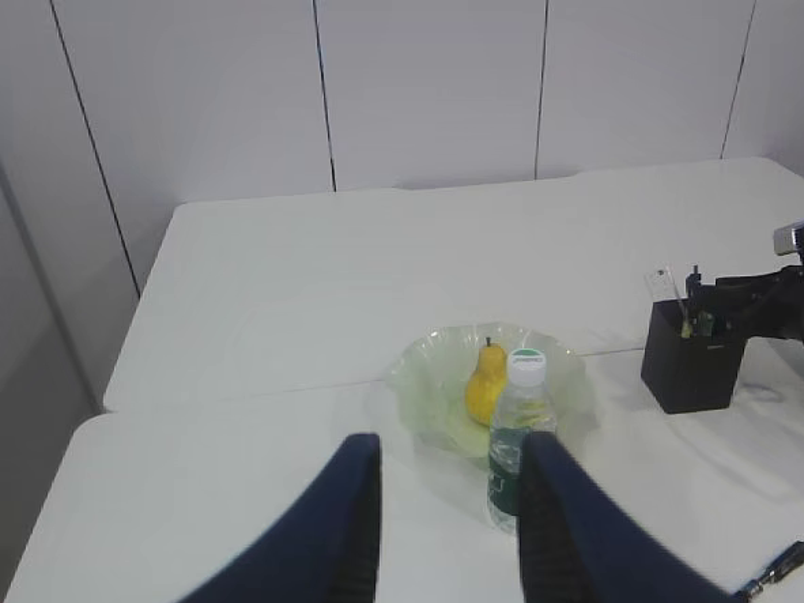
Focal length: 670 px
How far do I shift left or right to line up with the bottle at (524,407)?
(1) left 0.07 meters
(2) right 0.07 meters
2
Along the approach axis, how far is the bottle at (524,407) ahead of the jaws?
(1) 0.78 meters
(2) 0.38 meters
2
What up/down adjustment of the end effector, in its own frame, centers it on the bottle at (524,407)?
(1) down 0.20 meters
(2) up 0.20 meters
1
